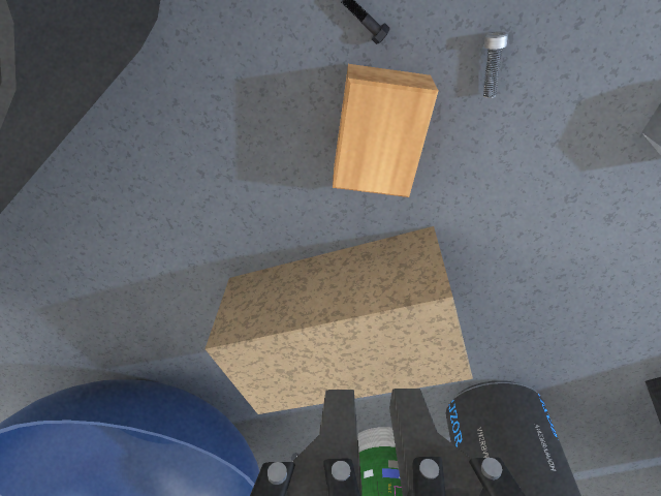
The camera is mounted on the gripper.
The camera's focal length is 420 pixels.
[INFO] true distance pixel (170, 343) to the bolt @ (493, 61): 238 mm
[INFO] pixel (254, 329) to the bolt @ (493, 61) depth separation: 38 mm
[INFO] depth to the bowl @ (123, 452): 343 mm
